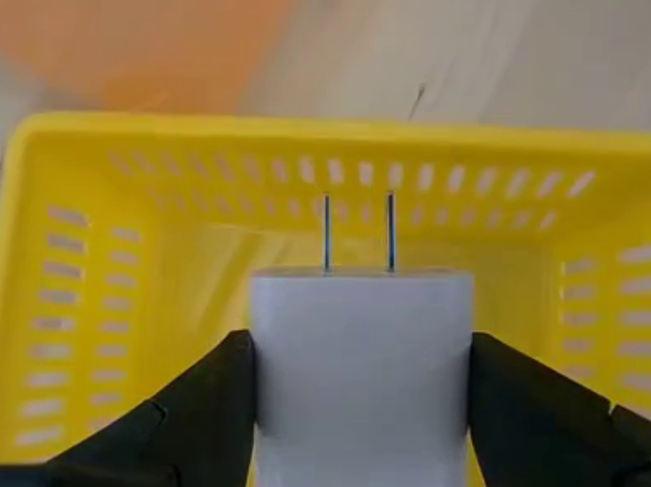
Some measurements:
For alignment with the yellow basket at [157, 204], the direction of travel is left.
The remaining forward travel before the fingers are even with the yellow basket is 6.2 cm.
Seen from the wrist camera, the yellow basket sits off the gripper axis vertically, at 1.6 cm up.
